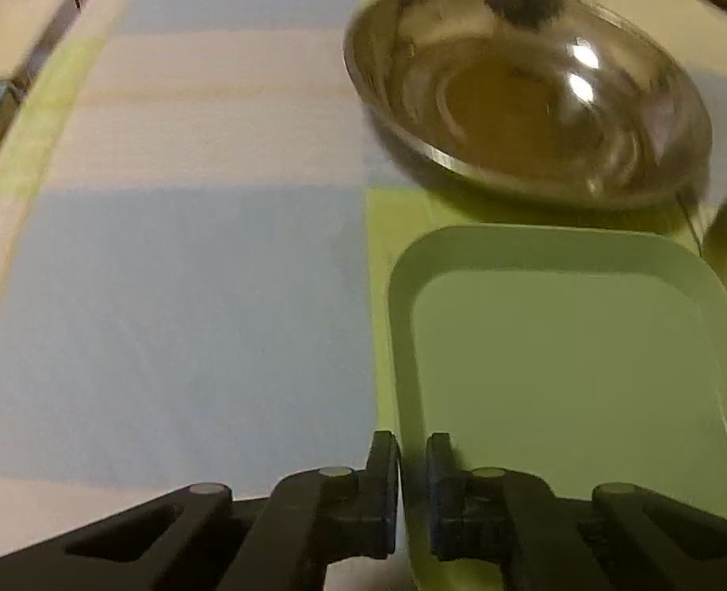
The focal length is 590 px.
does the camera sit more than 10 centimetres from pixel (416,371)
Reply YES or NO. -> YES
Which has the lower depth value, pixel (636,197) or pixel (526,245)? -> The closer one is pixel (526,245).
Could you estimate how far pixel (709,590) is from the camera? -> That's 5.6 centimetres.
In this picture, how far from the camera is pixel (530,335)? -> Around 19.7 centimetres.
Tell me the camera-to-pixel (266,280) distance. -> Close to 25.8 centimetres.
